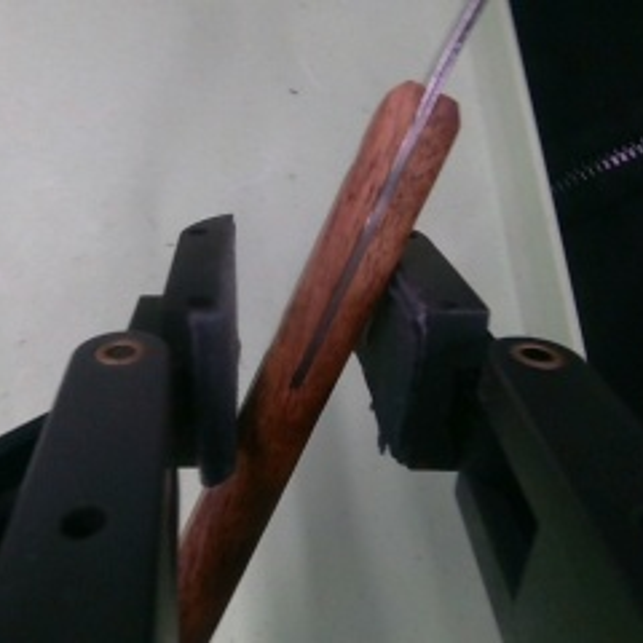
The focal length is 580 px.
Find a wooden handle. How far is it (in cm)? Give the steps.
Position in the image: (282, 408)
Edges: (269, 348), (337, 380)
Size in the image = sqrt((337 - 269)^2 + (380 - 348)^2) = 75 px
True size ≈ 1.2 cm
Depth = focal length * true size / size in the image = 580 * 1.2 / 75 = 9.3 cm
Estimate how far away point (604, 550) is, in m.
0.05
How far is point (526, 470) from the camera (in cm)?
6.7
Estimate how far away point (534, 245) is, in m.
0.17
